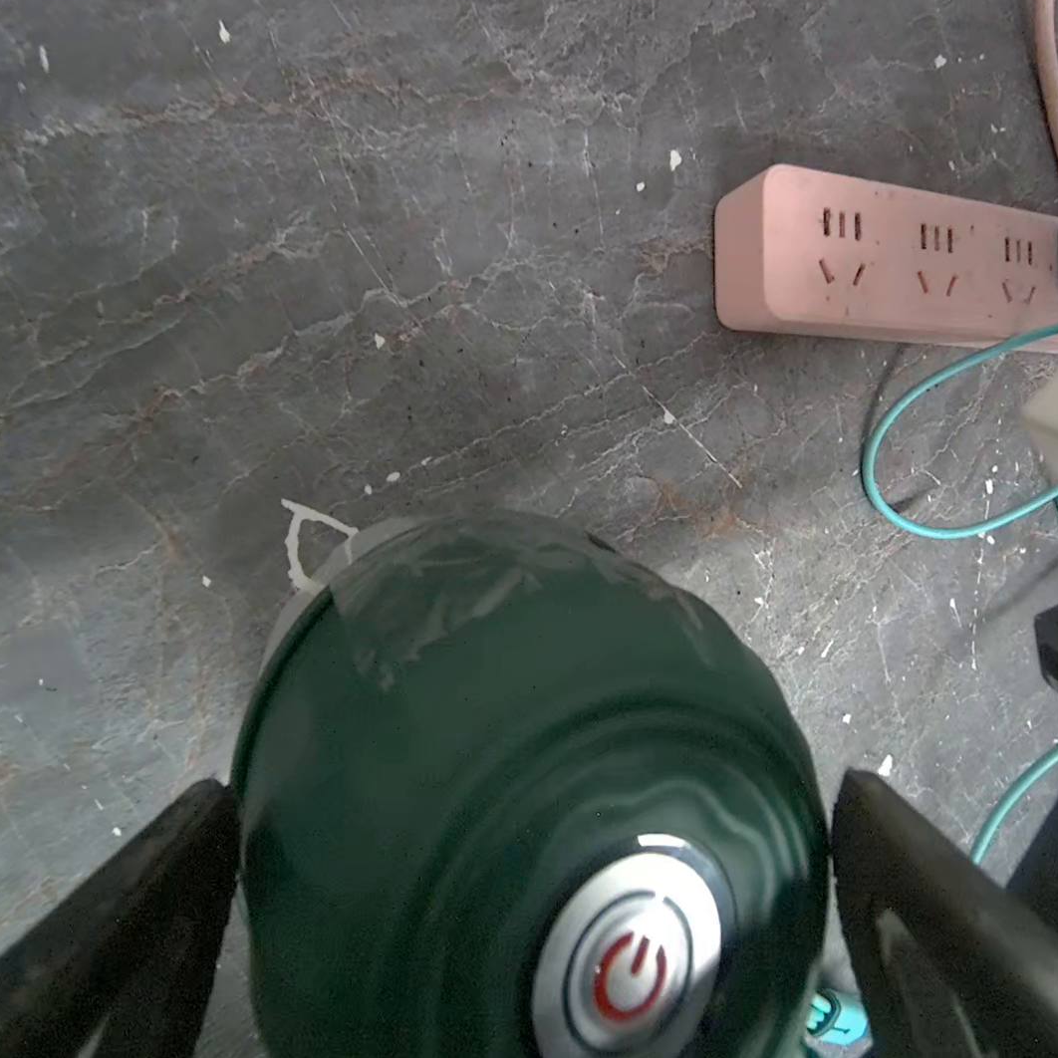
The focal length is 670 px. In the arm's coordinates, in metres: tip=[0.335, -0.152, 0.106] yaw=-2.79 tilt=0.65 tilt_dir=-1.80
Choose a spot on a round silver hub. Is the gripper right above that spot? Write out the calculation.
Round silver hub: pixel (632, 949)
Spot straight below the gripper: (533, 822)
Gap right in the image ≈ 0.003 m
Gap up in the image ≈ -0.004 m
Image right, in the arm's axes = (cos(yaw), sin(yaw)) = (cos(-2.79), sin(-2.79)) = (-0.939, -0.344)
Image up, in the arm's axes = (-sin(yaw), cos(yaw)) = (0.344, -0.939)
Move = gap right × image right + gap up × image up = 0.003 × (-0.939, -0.344) + (-0.004) × (0.344, -0.939) = (-0.004, 0.003) m
New position = tip + move = (0.335, -0.152) + (-0.004, 0.003) = (0.331, -0.149) m
Distance to move = √((-0.004)² + 0.003²) = 0.005 m
Lined up (within 0.02 m)? 0.005 < 0.02, so yes
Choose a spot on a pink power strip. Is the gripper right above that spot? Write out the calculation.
Pink power strip: pixel (845, 256)
Spot straight below the gripper: (533, 822)
Gap right in the image ≈ 0.129 m
Gap up in the image ≈ 0.111 m
Image right, in the arm's axes = (cos(yaw), sin(yaw)) = (cos(-2.79), sin(-2.79)) = (-0.939, -0.344)
Image up, in the arm's axes = (-sin(yaw), cos(yaw)) = (0.344, -0.939)
Move = gap right × image right + gap up × image up = 0.129 × (-0.939, -0.344) + 0.111 × (0.344, -0.939) = (-0.083, -0.149) m
New position = tip + move = (0.335, -0.152) + (-0.083, -0.149) = (0.252, -0.301) m
Distance to move = √((-0.083)² + (-0.149)²) = 0.171 m
Lined up (within 0.02 m)? 0.171 ≥ 0.02, so no
